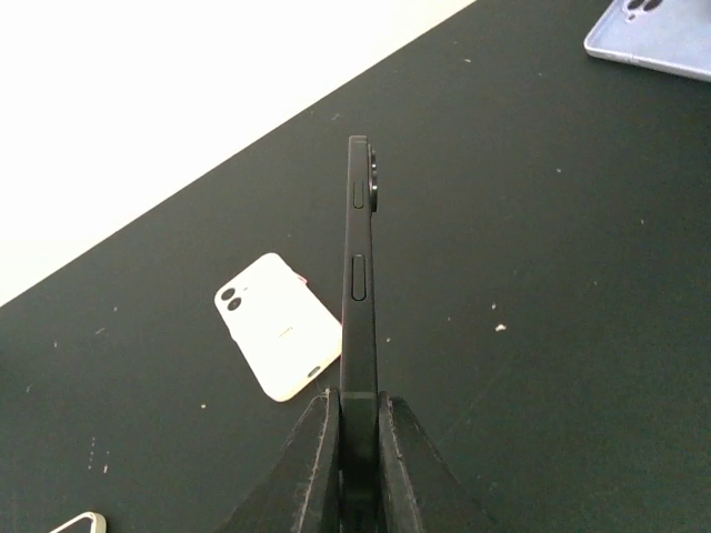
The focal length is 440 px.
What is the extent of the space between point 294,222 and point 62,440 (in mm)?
300

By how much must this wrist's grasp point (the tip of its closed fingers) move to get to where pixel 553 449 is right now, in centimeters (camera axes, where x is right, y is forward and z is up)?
(10.5, 13.7, -6.4)

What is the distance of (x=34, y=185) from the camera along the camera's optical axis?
1.870ft

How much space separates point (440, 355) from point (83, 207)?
560mm

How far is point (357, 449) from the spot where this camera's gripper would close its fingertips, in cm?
2.5

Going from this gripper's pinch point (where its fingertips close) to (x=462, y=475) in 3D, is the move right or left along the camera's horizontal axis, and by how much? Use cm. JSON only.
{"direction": "right", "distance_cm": 5.9}

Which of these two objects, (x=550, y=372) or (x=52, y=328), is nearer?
(x=550, y=372)

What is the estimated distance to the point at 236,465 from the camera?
30.6 centimetres

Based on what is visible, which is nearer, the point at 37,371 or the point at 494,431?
the point at 494,431

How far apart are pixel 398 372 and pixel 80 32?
523mm

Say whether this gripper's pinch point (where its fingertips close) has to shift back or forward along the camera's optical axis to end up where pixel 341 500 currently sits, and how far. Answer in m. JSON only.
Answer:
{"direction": "back", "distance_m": 0.038}

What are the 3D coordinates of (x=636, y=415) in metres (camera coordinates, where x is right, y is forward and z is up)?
(0.146, 0.226, -0.077)

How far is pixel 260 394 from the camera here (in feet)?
1.106

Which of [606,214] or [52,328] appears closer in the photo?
[606,214]

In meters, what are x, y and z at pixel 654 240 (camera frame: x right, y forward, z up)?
(0.195, 0.283, 0.019)

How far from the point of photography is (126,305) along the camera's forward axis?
1.635 ft

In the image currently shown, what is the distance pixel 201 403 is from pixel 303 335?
0.104 m

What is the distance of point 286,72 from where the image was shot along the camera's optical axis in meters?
0.602

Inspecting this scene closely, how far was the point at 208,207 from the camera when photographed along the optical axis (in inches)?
22.31

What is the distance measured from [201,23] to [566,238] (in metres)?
0.493

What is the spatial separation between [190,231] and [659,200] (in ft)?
1.592

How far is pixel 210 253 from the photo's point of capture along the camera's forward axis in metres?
0.494

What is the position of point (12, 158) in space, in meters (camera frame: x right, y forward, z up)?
(-0.433, 0.543, 0.140)

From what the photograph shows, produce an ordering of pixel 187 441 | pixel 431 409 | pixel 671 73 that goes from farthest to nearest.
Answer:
1. pixel 671 73
2. pixel 187 441
3. pixel 431 409

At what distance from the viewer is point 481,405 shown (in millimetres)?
263

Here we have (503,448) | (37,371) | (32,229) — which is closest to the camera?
(503,448)

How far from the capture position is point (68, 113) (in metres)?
0.536
